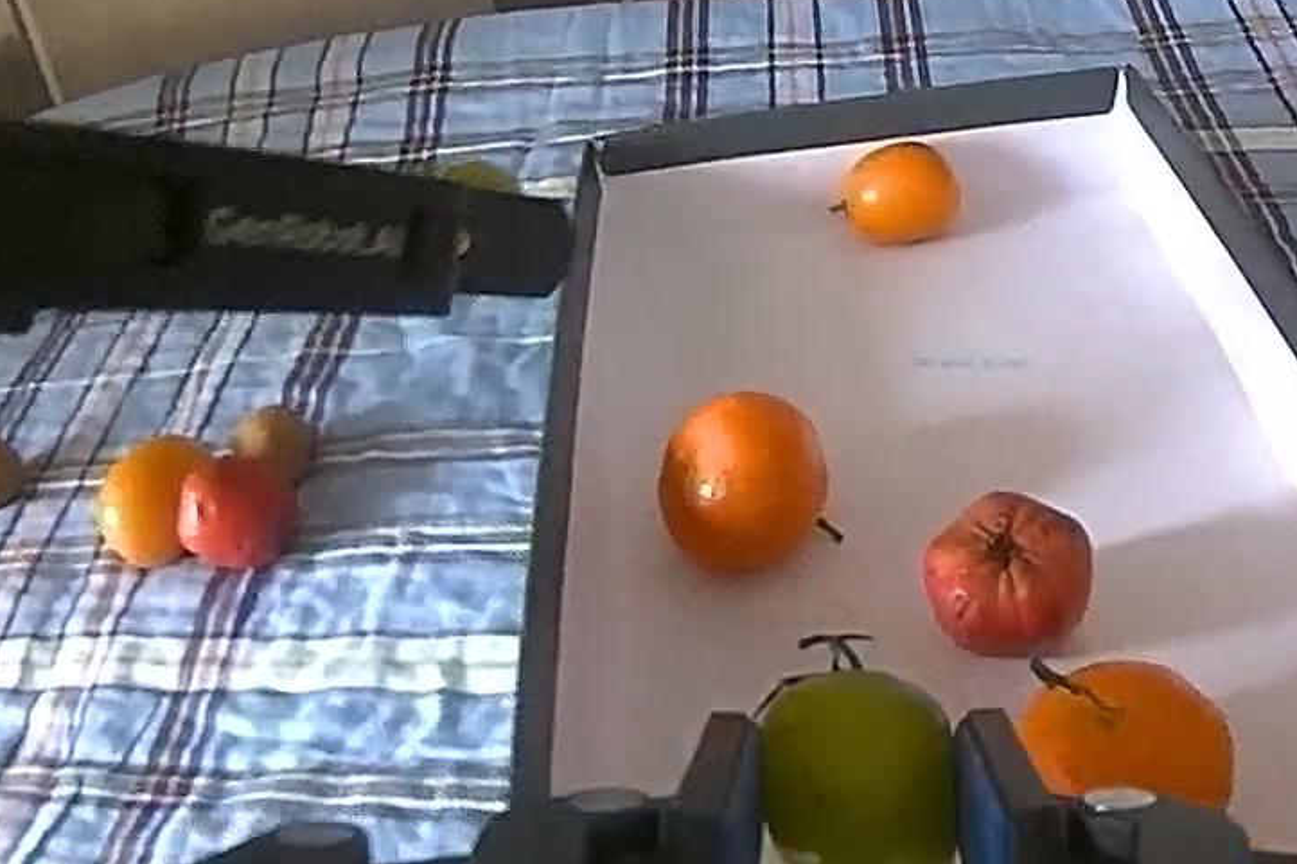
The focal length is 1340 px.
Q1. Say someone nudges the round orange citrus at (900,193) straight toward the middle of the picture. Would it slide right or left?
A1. Left.

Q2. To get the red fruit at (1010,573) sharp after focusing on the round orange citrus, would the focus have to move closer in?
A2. Yes.

